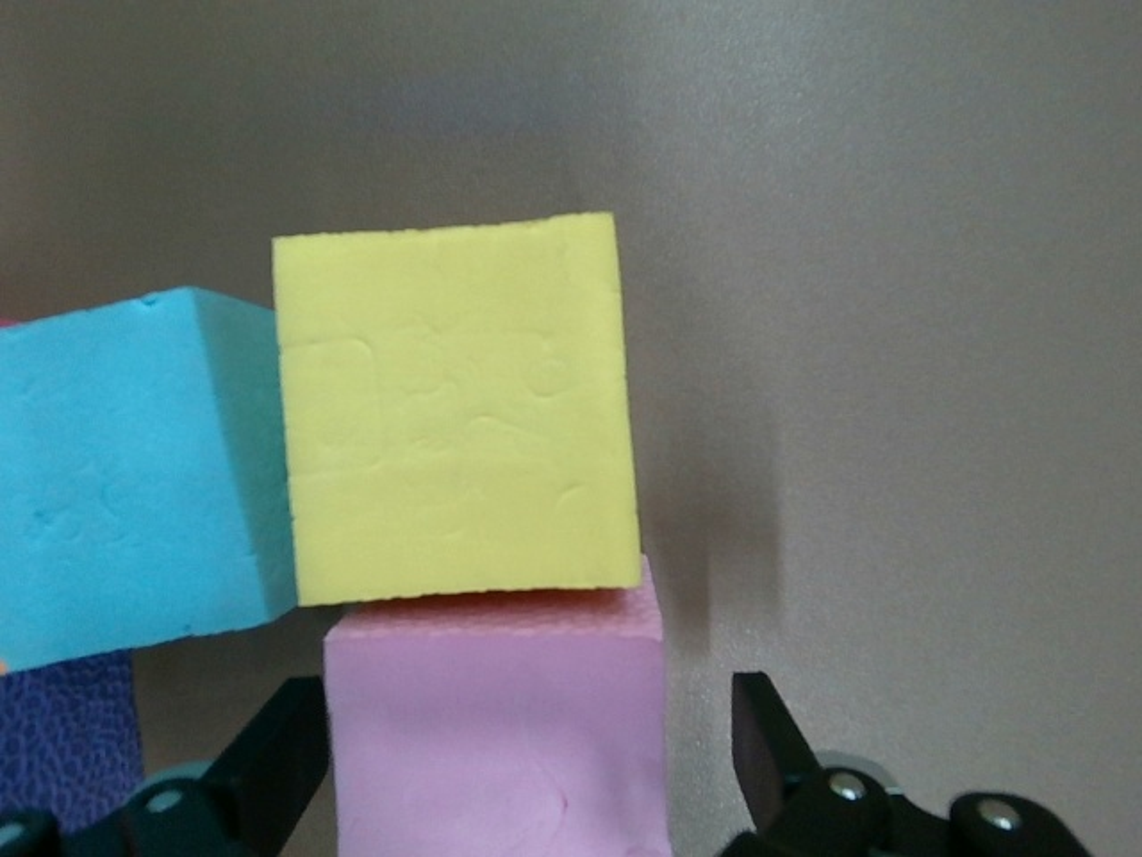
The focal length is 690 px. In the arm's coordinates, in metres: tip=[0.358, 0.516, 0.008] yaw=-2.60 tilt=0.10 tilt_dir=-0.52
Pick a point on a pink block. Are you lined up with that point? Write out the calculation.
Pink block: pixel (495, 732)
Going straight down, the gripper lands at: (529, 682)
Gap right in the picture ~ -0.001 m
Gap up in the picture ~ 0.011 m (measured in the arm's xy plane; from this camera angle, the point appears below the landing spot)
Picture right, in the arm's axes = (cos(yaw), sin(yaw)) = (cos(-2.60), sin(-2.60)) = (-0.857, -0.516)
Picture up, in the arm's axes = (-sin(yaw), cos(yaw)) = (0.516, -0.857)
Move = gap right * picture right + gap up * picture up = -0.001 * (-0.857, -0.516) + 0.011 * (0.516, -0.857) = (0.007, -0.009) m
Goal = tip + move = (0.358, 0.516) + (0.007, -0.009) = (0.365, 0.507) m
Length of the move = sqrt(0.007**2 + (-0.009)**2) = 0.011 m
Lined up (within 0.02 m)? 0.011 < 0.02, so yes
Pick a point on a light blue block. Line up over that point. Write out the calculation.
Light blue block: pixel (134, 475)
Going straight down, the gripper lands at: (529, 682)
Gap right in the picture ~ -0.064 m
Gap up in the picture ~ 0.054 m
Picture right, in the arm's axes = (cos(yaw), sin(yaw)) = (cos(-2.60), sin(-2.60)) = (-0.857, -0.516)
Picture up, in the arm's axes = (-sin(yaw), cos(yaw)) = (0.516, -0.857)
Move = gap right * picture right + gap up * picture up = -0.064 * (-0.857, -0.516) + 0.054 * (0.516, -0.857) = (0.083, -0.013) m
Goal = tip + move = (0.358, 0.516) + (0.083, -0.013) = (0.441, 0.503) m
Length of the move = sqrt(0.083**2 + (-0.013)**2) = 0.084 m
Lined up already (within 0.02 m)? 0.084 >= 0.02, so no
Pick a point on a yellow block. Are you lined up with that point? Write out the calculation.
Yellow block: pixel (457, 411)
Going straight down, the gripper lands at: (529, 682)
Gap right in the picture ~ -0.007 m
Gap up in the picture ~ 0.065 m
Picture right, in the arm's axes = (cos(yaw), sin(yaw)) = (cos(-2.60), sin(-2.60)) = (-0.857, -0.516)
Picture up, in the arm's axes = (-sin(yaw), cos(yaw)) = (0.516, -0.857)
Move = gap right * picture right + gap up * picture up = -0.007 * (-0.857, -0.516) + 0.065 * (0.516, -0.857) = (0.040, -0.052) m
Goal = tip + move = (0.358, 0.516) + (0.040, -0.052) = (0.398, 0.464) m
Length of the move = sqrt(0.040**2 + (-0.052)**2) = 0.066 m
Lined up (within 0.02 m)? 0.066 >= 0.02, so no
